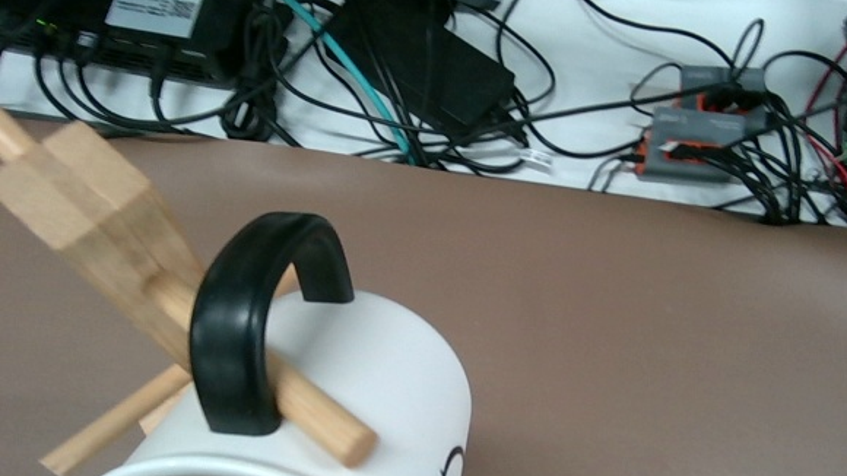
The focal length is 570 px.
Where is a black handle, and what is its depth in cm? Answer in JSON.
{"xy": [241, 279], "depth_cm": 11.5}
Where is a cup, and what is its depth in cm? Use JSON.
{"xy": [381, 374], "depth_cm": 15.2}
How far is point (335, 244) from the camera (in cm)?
15.1
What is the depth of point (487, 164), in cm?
55.5
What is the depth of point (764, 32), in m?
0.658
